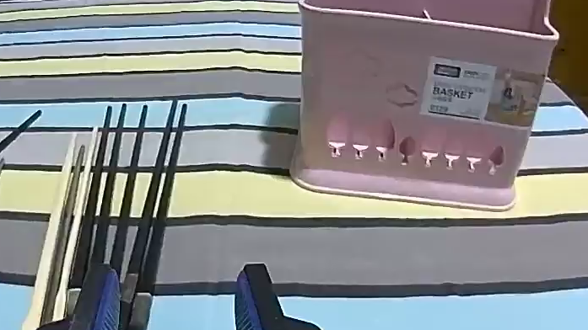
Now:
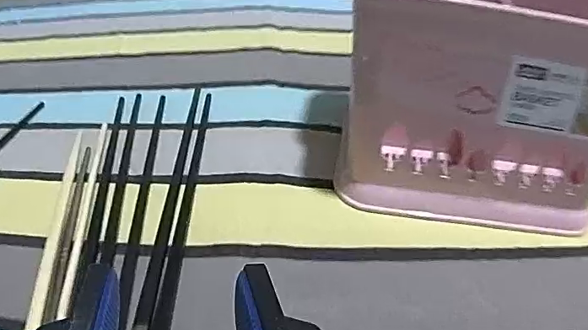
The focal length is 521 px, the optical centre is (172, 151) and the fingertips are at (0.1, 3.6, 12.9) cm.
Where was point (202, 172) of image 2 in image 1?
[180, 163]
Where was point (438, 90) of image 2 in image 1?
[371, 89]
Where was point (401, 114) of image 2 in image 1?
[341, 109]
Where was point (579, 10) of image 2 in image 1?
[492, 21]
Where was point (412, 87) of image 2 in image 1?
[349, 87]
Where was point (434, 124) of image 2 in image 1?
[368, 116]
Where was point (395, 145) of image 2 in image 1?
[338, 136]
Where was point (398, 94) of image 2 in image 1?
[338, 93]
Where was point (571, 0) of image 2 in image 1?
[487, 14]
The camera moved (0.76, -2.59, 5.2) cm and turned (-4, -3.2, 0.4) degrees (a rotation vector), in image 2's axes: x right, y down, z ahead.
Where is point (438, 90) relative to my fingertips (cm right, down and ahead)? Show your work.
Same point in image 1: (371, 89)
Lens distortion: noticeable, but triangulation still works here
With the camera's turn undone = (371, 89) rotated by (4, 3.2, -0.4) degrees = (407, 48)
Disparity in y = 48 − 90 = -42 px
Pixels from centre = 48 − 151 = -103 px
Depth = (focal length × move down − pixels from centre × move ahead) ÷ disparity = (521 × (-2.59) − (-103) × 5.2) ÷ (-42) = (-1349.39 − (-535.6)) ÷ (-42) = -813.79 ÷ (-42) = 19.4 cm
Right of the camera ≈ 11.0 cm
Down from the camera ≈ -2.5 cm
From the fingertips = (right, down, depth) − fingertips = (11.0, -2.5, 19.4) − (0.1, 3.6, 12.9) = (10.9, -6.1, 6.5) cm
Would the fingertips close on that exact spot? no
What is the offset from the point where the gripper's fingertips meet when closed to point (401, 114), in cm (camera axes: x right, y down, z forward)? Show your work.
Same point in image 1: (341, 109)
Lens distortion: noticeable, but triangulation still works here
With the camera's turn undone = (341, 109) rotated by (4, 3.2, -0.4) degrees = (375, 70)
Disparity in y = 70 − 114 = -44 px
Pixels from centre = 70 − 151 = -81 px
Depth = (focal length × move down − pixels from centre × move ahead) ÷ disparity = (521 × (-2.59) − (-81) × 5.2) ÷ (-44) = (-1349.39 − (-421.2)) ÷ (-44) = -928.19 ÷ (-44) = 21.1 cm
Right of the camera ≈ 9.9 cm
Down from the camera ≈ -1.6 cm
From the fingertips = (right, down, depth) − fingertips = (9.9, -1.6, 21.1) − (0.1, 3.6, 12.9) = (9.8, -5.2, 8.2) cm
Would the fingertips close on that exact spot? no
